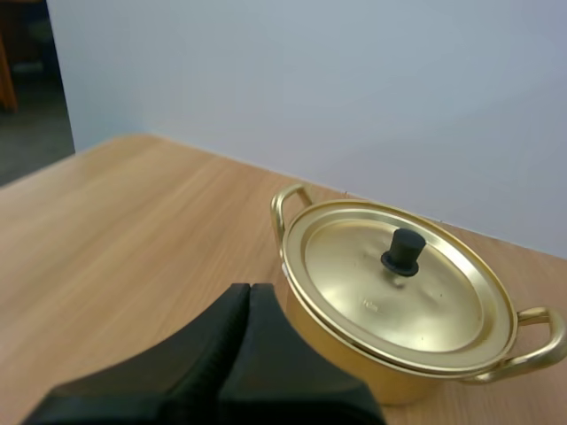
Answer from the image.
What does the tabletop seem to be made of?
Wood or wood laminate
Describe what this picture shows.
A gold-colored pot with two side handles and a black-knobbed lid sits on a wood-toned surface in front of a pale panel, with a dark gripper part at the bottom of the view.
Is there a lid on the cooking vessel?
Yes, a lid is on it.
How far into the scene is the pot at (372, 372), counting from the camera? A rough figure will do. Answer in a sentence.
The pot at (372, 372) sits about 205 mm away.
